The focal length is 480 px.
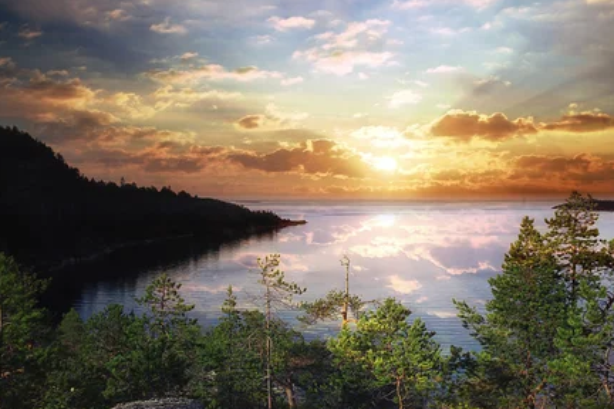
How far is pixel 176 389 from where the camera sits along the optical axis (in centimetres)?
3503

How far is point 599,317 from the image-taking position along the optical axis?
1205 inches

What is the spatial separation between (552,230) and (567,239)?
196 centimetres

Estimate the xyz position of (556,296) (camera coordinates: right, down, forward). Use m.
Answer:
(20.90, 7.70, 39.32)

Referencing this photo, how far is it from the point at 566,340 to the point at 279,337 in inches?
923

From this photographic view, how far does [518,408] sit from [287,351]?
66.2ft

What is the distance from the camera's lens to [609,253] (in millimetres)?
39703

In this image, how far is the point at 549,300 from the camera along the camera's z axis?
130ft

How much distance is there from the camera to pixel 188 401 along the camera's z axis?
18786 mm

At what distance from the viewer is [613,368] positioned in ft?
87.3

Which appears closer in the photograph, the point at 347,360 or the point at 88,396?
the point at 88,396

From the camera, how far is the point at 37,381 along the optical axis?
1371 inches

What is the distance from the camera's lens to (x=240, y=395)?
41.0 meters

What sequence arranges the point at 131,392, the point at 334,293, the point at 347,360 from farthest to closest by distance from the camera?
the point at 334,293 > the point at 347,360 > the point at 131,392

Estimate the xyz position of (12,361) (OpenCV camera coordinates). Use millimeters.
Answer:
(-19484, 10431, 34094)

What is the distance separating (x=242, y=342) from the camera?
42.4 metres

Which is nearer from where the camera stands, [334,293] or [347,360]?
[347,360]

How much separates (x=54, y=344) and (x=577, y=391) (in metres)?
40.9

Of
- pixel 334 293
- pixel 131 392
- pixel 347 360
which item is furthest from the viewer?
pixel 334 293

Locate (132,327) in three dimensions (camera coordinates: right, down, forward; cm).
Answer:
(-1281, 912, 3732)

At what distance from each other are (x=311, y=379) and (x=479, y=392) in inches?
577

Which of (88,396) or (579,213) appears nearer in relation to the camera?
(88,396)

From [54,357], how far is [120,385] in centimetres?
826
